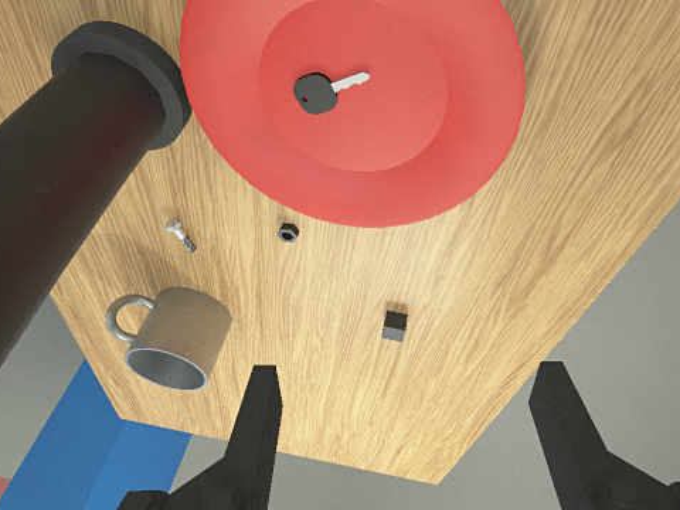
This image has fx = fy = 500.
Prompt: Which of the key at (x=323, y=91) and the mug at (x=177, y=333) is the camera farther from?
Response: mug

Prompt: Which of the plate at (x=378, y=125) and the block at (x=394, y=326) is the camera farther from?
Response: block

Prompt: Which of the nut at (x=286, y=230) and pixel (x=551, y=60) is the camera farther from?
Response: nut at (x=286, y=230)

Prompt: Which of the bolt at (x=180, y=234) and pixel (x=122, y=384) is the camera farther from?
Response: pixel (x=122, y=384)

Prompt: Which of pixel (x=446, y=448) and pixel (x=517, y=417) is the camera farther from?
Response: pixel (x=517, y=417)

